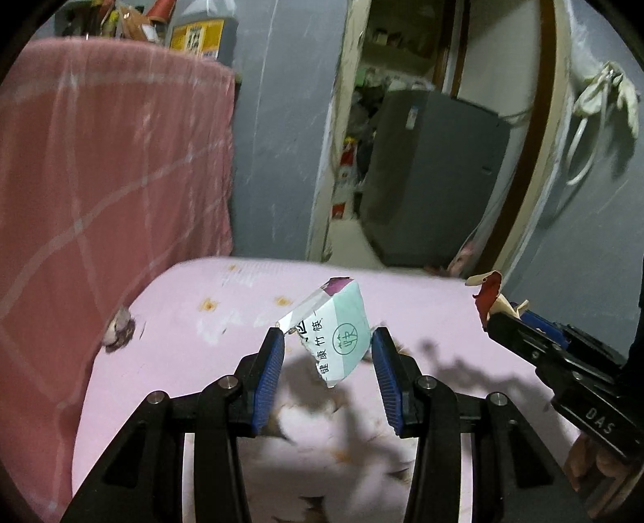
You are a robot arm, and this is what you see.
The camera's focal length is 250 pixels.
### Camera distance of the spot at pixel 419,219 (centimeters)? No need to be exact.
Roughly 106 centimeters from the viewpoint.

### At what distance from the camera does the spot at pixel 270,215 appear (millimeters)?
It's 630 millimeters away.

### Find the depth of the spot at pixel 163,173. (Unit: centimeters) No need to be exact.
About 24 centimeters.

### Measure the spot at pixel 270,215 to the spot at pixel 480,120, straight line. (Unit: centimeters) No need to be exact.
Close to 96 centimeters.

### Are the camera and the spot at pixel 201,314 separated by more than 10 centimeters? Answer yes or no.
yes

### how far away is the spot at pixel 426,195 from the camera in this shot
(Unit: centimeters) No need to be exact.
The spot at pixel 426,195 sits about 99 centimeters away.

